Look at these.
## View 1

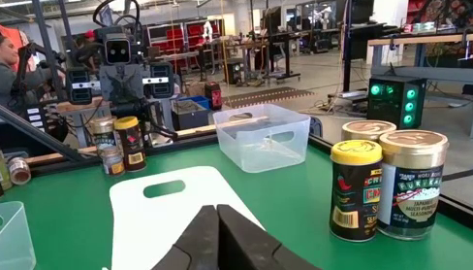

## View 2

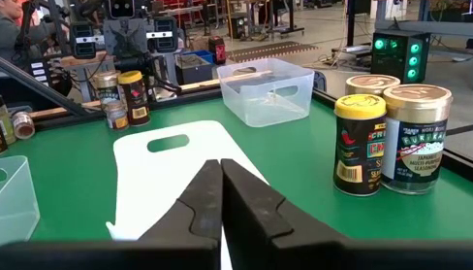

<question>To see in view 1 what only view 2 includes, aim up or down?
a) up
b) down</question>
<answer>b) down</answer>
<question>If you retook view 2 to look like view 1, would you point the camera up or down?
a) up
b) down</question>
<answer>a) up</answer>
